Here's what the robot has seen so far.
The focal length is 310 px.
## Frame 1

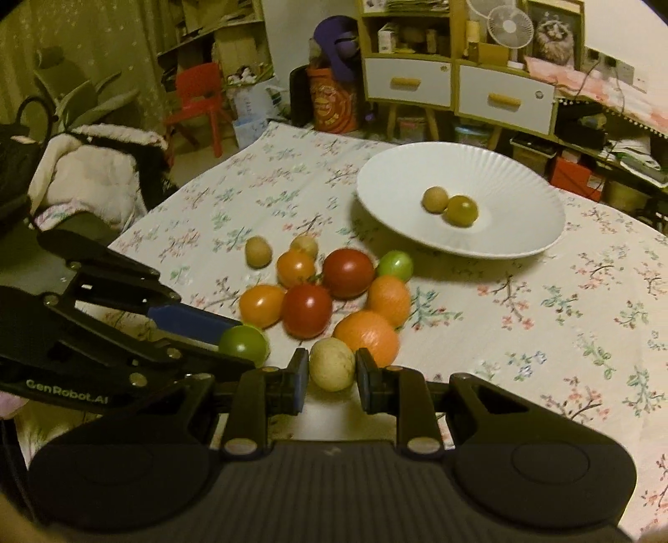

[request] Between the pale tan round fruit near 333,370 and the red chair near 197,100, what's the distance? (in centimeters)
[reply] Roughly 184.3 cm
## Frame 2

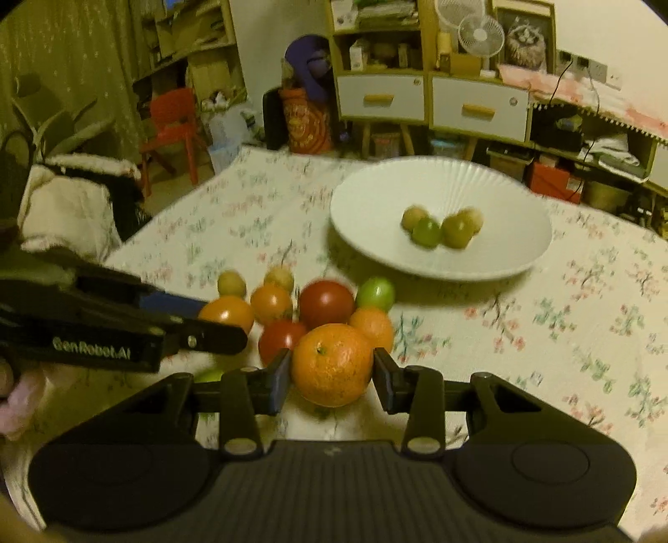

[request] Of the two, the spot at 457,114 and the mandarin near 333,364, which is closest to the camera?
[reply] The mandarin near 333,364
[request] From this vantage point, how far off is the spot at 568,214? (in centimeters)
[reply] Roughly 29.3 cm
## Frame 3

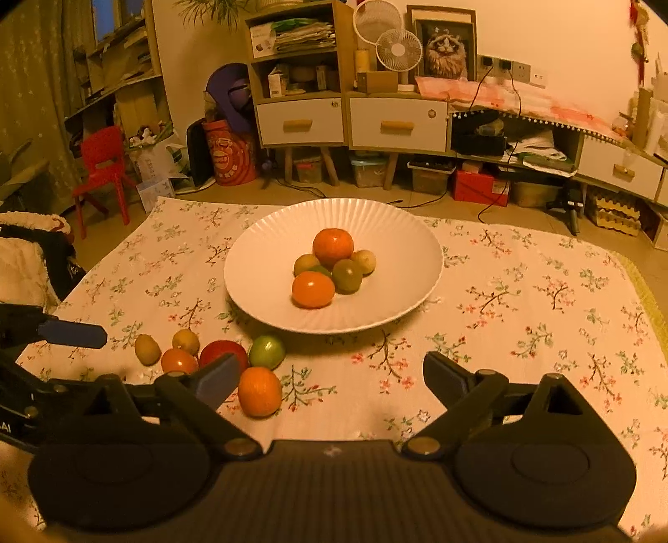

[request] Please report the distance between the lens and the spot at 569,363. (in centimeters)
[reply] Roughly 20.4 cm
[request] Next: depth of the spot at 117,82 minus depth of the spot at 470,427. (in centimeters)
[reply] Roughly 110.7 cm
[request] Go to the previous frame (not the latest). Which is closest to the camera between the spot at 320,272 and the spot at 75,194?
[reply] The spot at 320,272
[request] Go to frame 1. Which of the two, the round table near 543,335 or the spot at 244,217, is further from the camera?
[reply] The spot at 244,217
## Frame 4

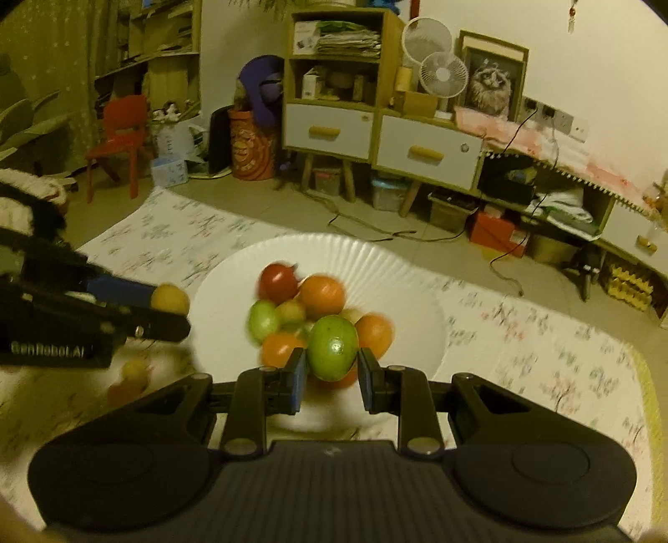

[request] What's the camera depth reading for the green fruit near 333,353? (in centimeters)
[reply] Roughly 14.0 cm
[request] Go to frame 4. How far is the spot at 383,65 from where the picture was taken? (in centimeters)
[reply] Roughly 87.8 cm
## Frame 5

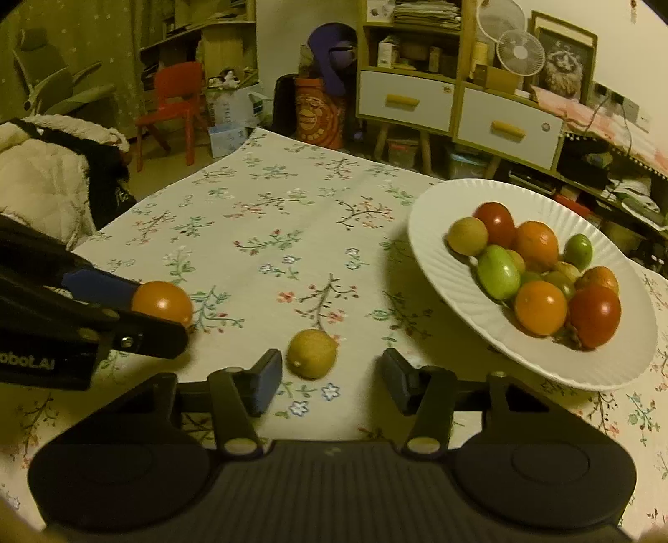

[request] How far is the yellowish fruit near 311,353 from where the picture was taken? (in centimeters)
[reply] Roughly 14.8 cm
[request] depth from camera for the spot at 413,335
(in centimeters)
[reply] Roughly 17.7 cm
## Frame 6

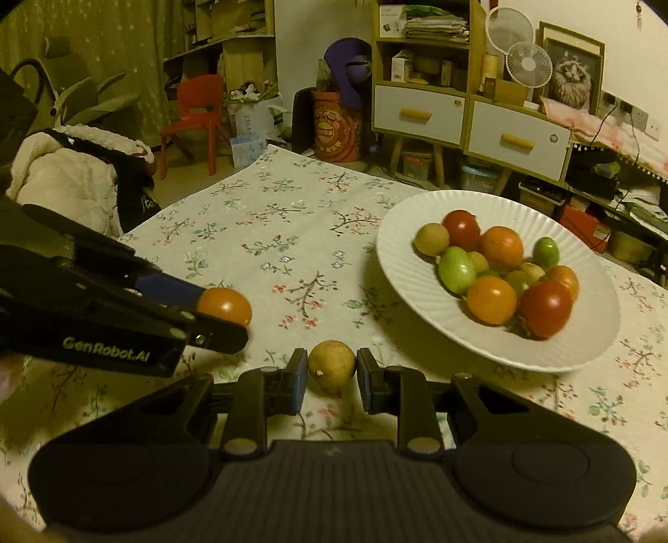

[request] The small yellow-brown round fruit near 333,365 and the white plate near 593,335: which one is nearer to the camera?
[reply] The small yellow-brown round fruit
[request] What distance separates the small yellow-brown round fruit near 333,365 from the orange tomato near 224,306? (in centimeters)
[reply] Roughly 7.6 cm
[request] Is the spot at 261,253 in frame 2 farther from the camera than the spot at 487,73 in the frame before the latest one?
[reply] Nope
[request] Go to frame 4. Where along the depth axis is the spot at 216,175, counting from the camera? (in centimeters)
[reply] Roughly 140.8 cm
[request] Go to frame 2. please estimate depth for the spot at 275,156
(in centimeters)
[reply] Roughly 49.9 cm
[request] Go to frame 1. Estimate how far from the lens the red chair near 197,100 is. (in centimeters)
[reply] Roughly 142.1 cm
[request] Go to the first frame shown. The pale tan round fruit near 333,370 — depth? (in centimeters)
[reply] Roughly 14.0 cm
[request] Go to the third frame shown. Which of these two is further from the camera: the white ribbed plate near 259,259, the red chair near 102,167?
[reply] The red chair
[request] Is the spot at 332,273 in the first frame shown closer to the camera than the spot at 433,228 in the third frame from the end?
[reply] Yep
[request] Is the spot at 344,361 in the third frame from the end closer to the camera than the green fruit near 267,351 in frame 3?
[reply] Yep
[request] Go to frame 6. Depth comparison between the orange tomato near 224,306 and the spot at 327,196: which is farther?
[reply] The spot at 327,196
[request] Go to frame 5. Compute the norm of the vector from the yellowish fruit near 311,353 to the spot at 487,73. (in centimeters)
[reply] Roughly 106.8 cm
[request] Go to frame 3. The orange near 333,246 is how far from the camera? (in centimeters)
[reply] Roughly 30.8 cm
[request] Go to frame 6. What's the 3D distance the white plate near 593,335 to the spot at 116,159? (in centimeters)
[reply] Roughly 71.5 cm
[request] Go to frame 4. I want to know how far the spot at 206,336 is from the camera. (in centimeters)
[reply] Roughly 22.3 cm
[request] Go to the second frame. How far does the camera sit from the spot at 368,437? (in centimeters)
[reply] Roughly 16.4 cm
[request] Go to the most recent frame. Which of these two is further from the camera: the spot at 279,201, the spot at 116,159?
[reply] The spot at 116,159
